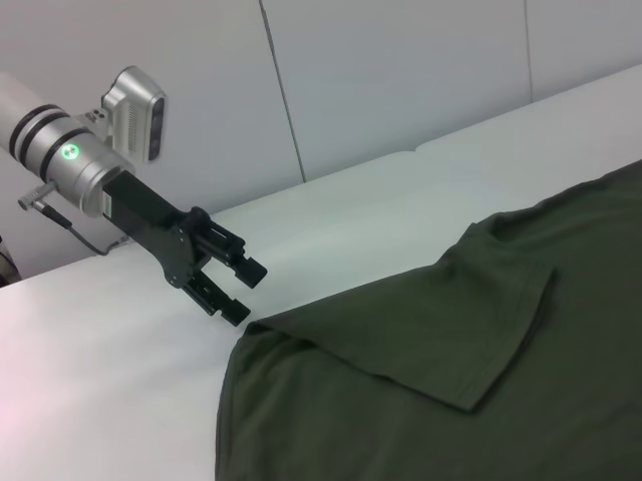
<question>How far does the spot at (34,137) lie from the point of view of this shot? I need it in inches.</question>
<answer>17.6 inches</answer>
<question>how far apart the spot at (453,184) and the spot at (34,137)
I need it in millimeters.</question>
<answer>449 millimeters</answer>
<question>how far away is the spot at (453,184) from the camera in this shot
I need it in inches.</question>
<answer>28.1 inches</answer>
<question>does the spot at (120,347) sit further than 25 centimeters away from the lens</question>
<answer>Yes</answer>
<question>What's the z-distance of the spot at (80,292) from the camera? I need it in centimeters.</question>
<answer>67.5 centimeters</answer>
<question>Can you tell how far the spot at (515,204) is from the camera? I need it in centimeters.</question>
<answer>62.7 centimeters</answer>
